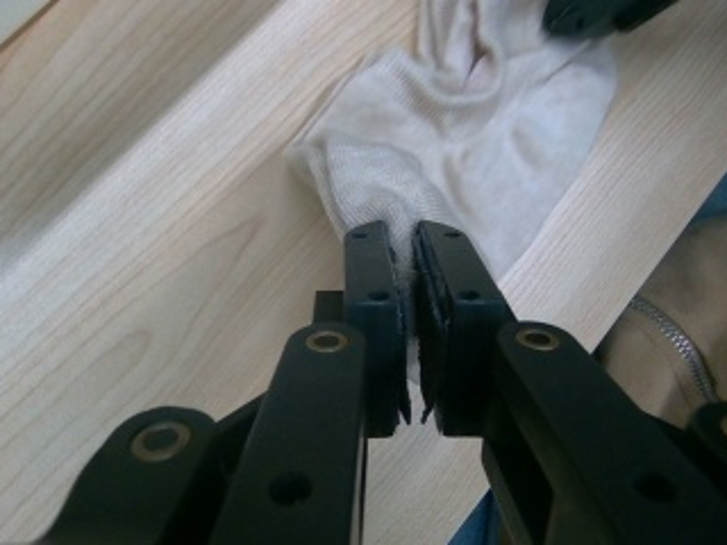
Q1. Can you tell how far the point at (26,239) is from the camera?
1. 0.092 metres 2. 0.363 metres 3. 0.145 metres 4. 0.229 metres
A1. 3.

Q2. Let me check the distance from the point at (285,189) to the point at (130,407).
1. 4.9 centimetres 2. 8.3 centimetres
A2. 2.

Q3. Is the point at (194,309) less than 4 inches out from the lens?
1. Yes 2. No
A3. 2.

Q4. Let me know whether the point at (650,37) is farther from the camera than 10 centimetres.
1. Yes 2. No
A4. 1.

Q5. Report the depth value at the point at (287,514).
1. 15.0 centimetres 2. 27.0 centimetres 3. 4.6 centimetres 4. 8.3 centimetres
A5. 3.

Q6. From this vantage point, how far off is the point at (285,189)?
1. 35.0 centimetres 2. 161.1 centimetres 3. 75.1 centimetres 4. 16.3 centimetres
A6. 4.

